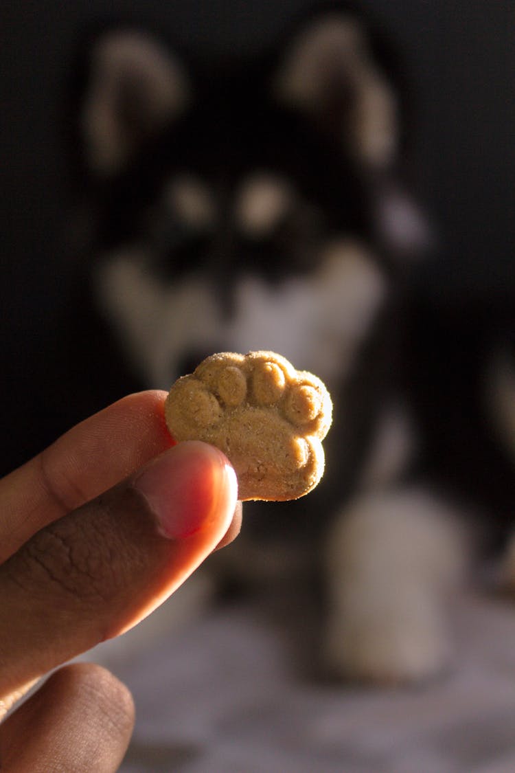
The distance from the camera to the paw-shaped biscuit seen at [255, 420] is 8.9 in.
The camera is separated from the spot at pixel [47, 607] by 8.0 in.
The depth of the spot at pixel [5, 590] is 8.0 in.
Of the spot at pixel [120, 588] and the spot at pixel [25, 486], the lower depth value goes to the spot at pixel [120, 588].
